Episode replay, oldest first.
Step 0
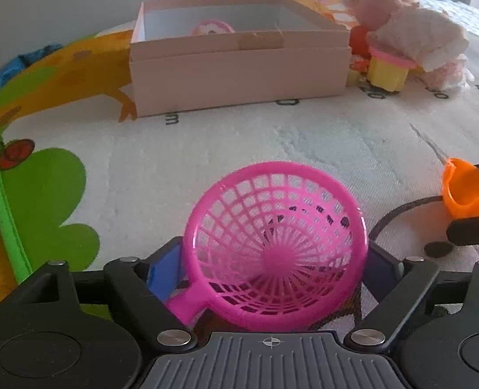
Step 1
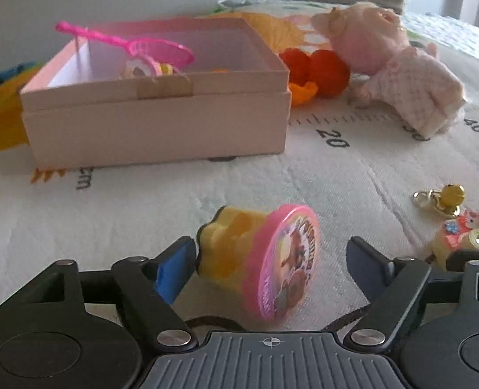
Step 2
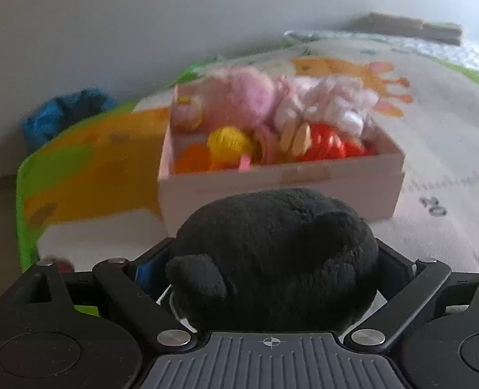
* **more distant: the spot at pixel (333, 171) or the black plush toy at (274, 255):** the spot at pixel (333, 171)
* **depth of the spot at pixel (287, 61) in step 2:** 58.3 cm
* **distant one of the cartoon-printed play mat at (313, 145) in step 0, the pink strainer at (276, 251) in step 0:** the cartoon-printed play mat
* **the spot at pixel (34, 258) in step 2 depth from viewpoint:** 25.9 cm
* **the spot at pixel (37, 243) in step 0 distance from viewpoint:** 17.3 cm
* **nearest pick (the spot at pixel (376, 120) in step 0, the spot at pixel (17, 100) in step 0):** the spot at pixel (376, 120) in step 0
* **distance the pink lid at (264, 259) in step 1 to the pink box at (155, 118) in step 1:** 14.4 cm
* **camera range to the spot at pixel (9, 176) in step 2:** 116.9 cm
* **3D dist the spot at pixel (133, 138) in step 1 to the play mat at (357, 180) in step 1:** 16.5 cm
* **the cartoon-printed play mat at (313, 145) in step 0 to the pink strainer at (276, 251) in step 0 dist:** 12.5 cm
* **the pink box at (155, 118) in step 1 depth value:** 21.7 cm
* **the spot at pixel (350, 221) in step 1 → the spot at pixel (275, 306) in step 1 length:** 9.9 cm
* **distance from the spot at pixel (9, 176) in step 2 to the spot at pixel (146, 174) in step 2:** 121.9 cm
